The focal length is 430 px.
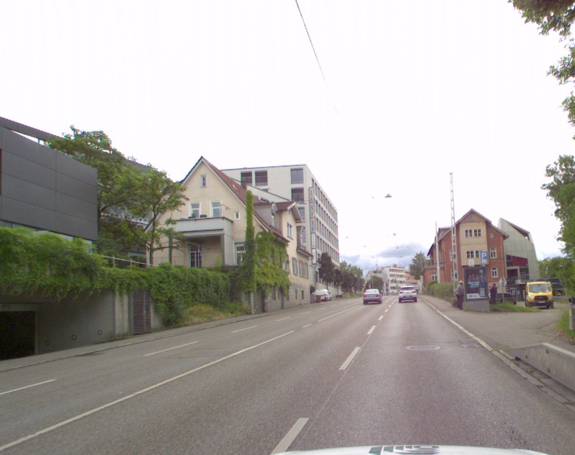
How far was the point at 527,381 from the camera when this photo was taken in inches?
226

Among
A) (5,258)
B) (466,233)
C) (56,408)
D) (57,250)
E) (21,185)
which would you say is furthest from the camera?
(466,233)

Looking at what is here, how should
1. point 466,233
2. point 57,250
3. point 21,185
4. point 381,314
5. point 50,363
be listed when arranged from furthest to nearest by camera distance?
point 466,233 > point 21,185 > point 381,314 > point 57,250 > point 50,363

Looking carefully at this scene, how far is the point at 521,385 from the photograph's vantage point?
18.7 ft

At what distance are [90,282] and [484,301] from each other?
62.9 ft

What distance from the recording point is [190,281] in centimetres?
2760

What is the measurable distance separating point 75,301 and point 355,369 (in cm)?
1769

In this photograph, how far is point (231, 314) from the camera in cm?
3058

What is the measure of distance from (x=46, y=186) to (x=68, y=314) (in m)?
7.60

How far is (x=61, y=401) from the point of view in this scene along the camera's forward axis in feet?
23.8

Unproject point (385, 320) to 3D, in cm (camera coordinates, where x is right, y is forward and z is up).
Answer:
(447, 1877, -414)

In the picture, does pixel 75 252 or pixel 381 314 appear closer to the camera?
pixel 75 252

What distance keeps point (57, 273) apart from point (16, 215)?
704cm

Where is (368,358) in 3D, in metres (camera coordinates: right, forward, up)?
(1.71, 8.67, -2.72)

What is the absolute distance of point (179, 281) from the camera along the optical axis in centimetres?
2674

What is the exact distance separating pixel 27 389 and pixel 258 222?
30520 mm

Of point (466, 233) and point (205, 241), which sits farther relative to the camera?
point (466, 233)

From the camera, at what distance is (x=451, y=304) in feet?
90.3

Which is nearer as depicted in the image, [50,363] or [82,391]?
[82,391]

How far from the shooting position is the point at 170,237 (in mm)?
33571

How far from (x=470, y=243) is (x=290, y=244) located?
35451 millimetres

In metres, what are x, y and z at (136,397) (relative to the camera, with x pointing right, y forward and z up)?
(-2.16, 6.90, -2.53)

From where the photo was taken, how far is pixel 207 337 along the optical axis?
17426mm
